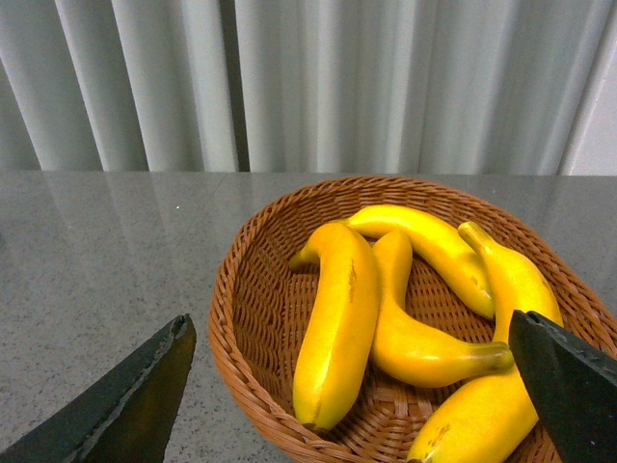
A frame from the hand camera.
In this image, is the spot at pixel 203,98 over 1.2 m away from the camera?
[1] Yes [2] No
2
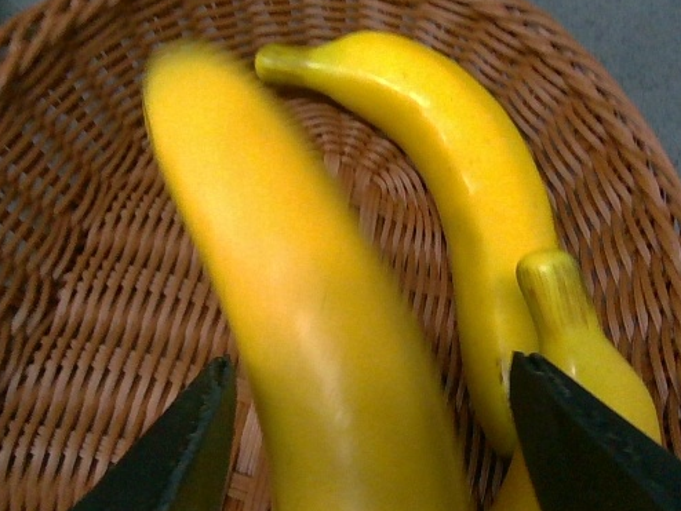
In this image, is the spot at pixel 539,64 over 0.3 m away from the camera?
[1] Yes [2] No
2
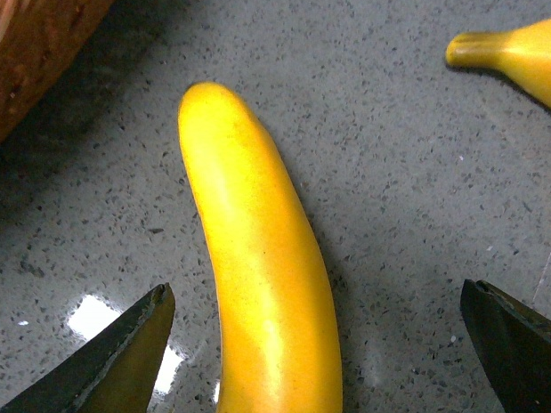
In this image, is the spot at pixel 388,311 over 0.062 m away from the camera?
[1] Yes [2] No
1
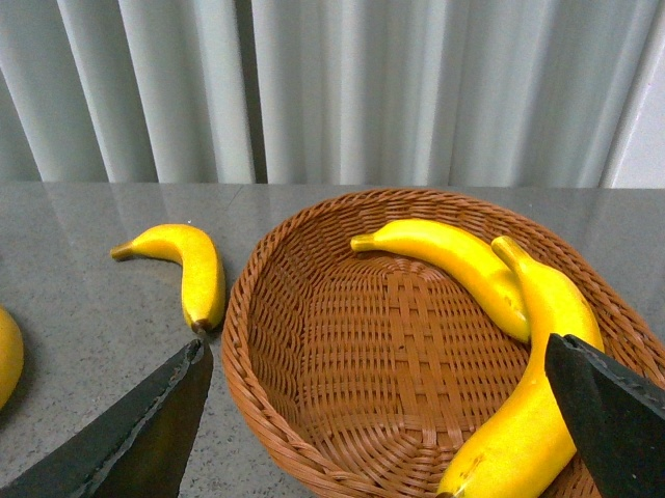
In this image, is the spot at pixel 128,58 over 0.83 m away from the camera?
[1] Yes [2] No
2
